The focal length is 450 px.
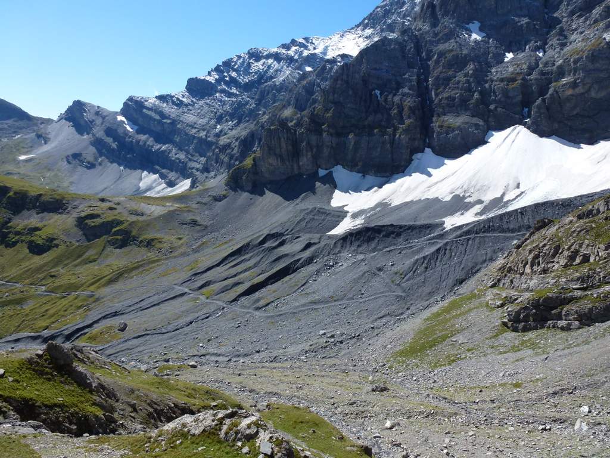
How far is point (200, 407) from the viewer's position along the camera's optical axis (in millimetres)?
44344

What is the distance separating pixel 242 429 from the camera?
26438 mm

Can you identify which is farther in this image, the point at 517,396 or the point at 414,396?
the point at 414,396

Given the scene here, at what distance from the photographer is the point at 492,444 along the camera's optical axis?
38875 mm

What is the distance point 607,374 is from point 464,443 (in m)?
17.7

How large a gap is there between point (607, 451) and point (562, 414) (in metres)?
7.56

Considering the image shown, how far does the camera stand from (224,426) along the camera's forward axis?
27.2 m

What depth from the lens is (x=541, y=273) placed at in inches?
3142

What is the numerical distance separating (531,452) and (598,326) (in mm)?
30221

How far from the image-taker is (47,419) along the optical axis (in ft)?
99.6

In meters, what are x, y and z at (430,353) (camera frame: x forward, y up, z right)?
(73.31, -20.14, 20.43)

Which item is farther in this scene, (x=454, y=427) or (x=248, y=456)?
(x=454, y=427)

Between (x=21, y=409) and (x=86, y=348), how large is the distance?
86.3 feet

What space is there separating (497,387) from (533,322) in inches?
699

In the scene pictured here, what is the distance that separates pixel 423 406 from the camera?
51719mm

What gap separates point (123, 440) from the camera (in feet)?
93.5

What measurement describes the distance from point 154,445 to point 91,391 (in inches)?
441

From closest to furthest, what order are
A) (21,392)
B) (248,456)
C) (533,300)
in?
1. (248,456)
2. (21,392)
3. (533,300)

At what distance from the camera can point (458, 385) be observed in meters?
59.6

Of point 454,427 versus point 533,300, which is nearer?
point 454,427

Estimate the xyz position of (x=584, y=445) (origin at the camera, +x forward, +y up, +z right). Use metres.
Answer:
(35.44, -16.97, 21.92)

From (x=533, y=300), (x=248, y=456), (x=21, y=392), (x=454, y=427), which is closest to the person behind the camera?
(x=248, y=456)

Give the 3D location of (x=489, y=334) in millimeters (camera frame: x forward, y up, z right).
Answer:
(71312, -16586, 29084)
